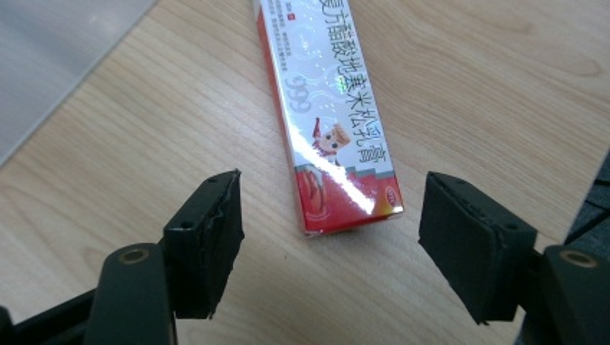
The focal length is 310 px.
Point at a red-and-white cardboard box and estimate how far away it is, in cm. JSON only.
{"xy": [327, 108], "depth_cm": 13.0}
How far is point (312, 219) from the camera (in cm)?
12.1
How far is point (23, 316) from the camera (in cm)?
13.3
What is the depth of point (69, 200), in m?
0.14
